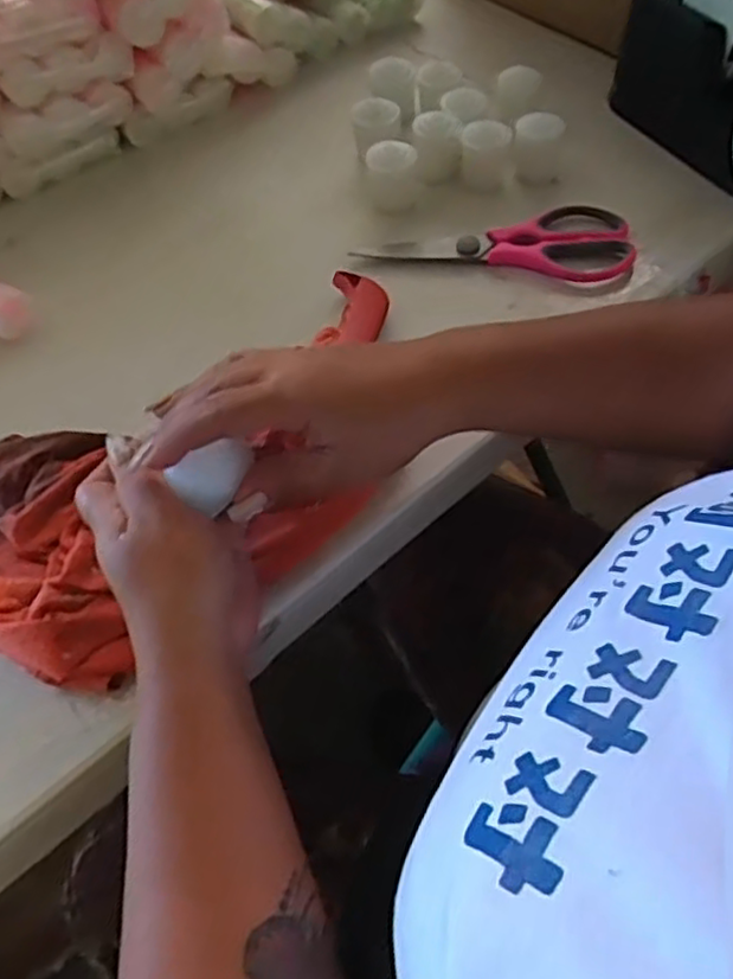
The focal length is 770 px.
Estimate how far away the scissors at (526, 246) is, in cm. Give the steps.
Edges: (349, 251), (612, 285)
True span parallel to the image plane: about 19.7 cm
Span in the image = sqrt((612 - 349)^2 + (285 - 251)^2) = 265 px
Distance from the camera = focal length * true span / span in the image = 770 * 19.7 / 265 = 57.2 cm
